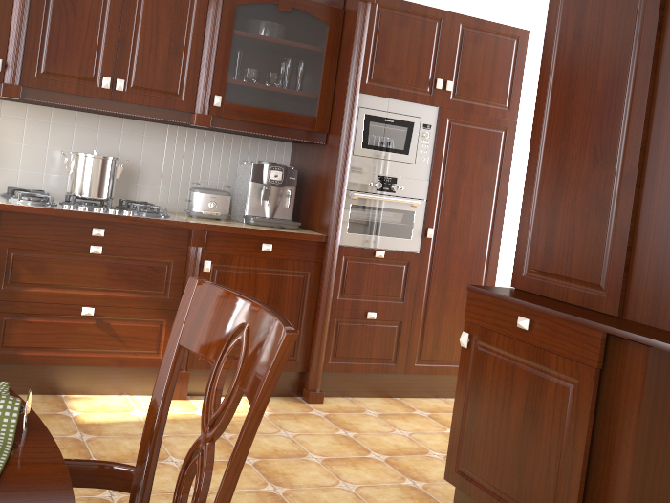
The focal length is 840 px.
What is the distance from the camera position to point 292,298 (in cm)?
412

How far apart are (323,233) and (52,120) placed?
4.72 ft

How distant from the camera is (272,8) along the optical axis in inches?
158

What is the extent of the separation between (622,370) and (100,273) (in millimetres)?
2267

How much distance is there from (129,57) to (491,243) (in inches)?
84.3

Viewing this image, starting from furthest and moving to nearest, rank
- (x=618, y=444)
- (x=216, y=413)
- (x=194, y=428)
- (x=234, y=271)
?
(x=234, y=271), (x=194, y=428), (x=618, y=444), (x=216, y=413)

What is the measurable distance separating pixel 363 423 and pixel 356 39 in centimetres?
180

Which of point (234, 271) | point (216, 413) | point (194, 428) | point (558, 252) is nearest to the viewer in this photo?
point (216, 413)

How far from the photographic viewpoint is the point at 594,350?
7.74 feet

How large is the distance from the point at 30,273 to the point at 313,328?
1374 mm

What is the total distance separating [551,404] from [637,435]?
0.27m

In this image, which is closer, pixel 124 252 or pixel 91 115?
pixel 124 252

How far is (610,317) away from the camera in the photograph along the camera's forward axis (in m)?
2.51

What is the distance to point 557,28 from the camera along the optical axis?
9.29ft

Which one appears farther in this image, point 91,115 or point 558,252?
point 91,115

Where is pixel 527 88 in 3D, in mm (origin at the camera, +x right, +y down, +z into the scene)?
(1208, -1024, 5275)

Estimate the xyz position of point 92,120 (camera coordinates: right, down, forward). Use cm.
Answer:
(-121, -65, 415)

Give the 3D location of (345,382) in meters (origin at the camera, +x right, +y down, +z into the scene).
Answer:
(0.05, 0.66, 4.34)

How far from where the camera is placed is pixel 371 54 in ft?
13.6

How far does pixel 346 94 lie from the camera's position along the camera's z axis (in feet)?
13.3

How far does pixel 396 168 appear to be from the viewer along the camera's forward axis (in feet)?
14.1

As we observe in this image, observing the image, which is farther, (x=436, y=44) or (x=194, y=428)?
(x=436, y=44)

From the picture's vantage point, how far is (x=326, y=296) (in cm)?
412
